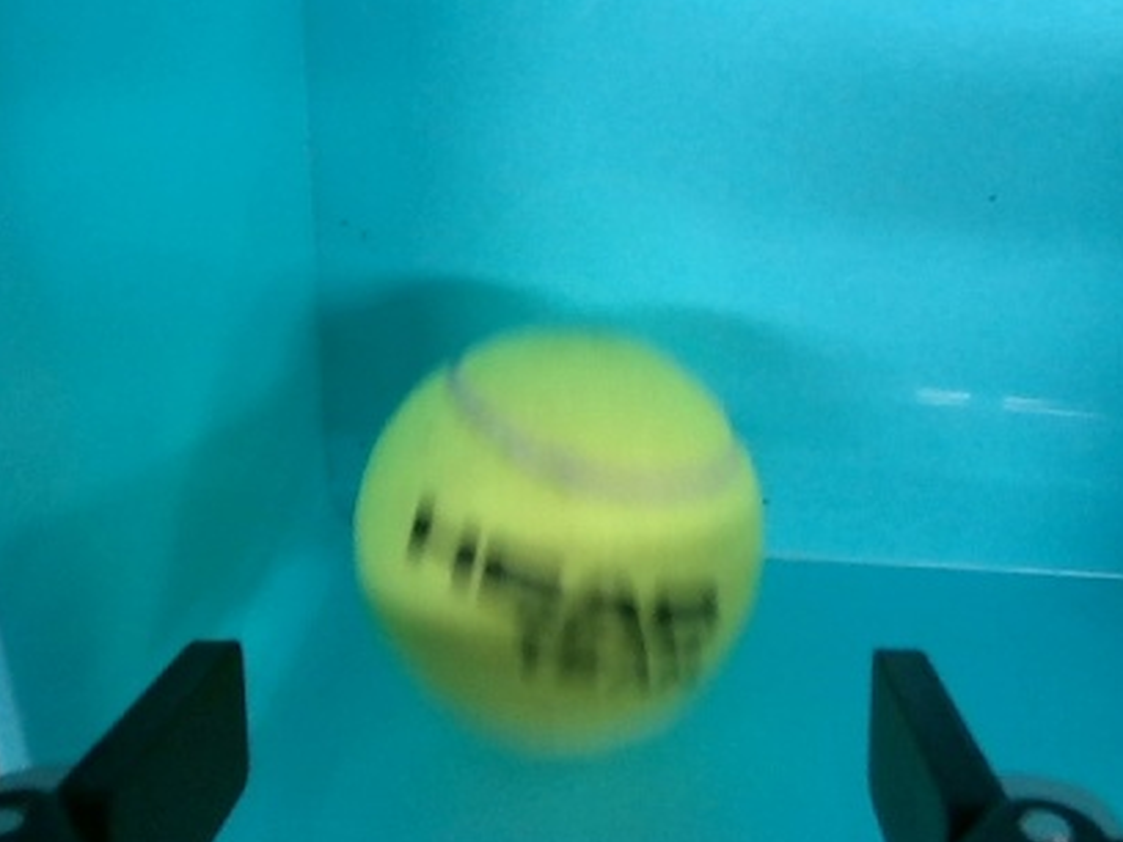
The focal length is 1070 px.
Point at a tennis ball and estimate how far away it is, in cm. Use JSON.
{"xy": [560, 526], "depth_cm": 16.8}
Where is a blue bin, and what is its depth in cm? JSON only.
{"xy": [964, 31], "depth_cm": 19.4}
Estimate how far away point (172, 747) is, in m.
0.126
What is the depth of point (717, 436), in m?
0.190
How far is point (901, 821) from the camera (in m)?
0.129
